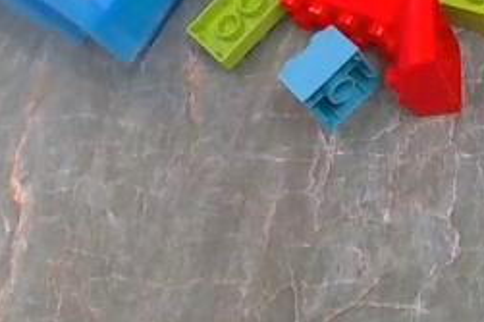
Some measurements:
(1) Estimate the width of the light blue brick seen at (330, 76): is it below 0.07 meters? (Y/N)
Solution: Y
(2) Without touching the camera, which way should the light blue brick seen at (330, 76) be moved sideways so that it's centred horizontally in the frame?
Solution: Left
